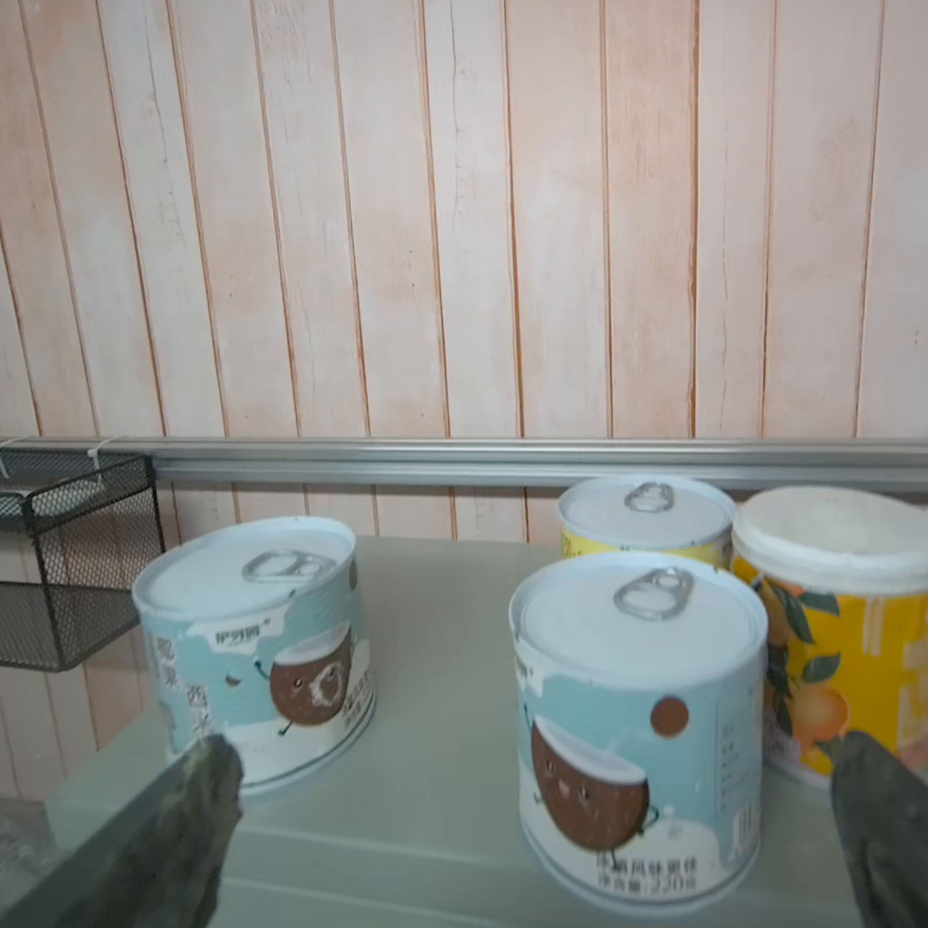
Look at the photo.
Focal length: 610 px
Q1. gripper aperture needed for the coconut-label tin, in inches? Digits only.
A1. 2.6

